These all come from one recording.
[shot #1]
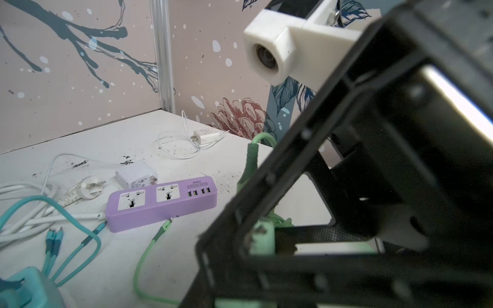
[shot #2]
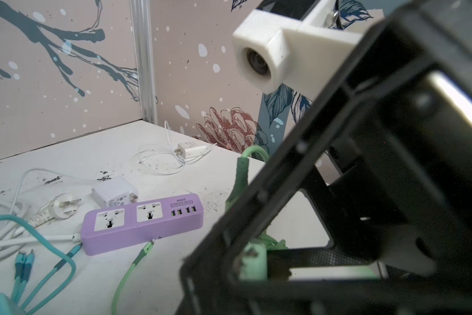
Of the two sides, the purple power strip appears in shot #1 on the left.
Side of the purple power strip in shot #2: left.
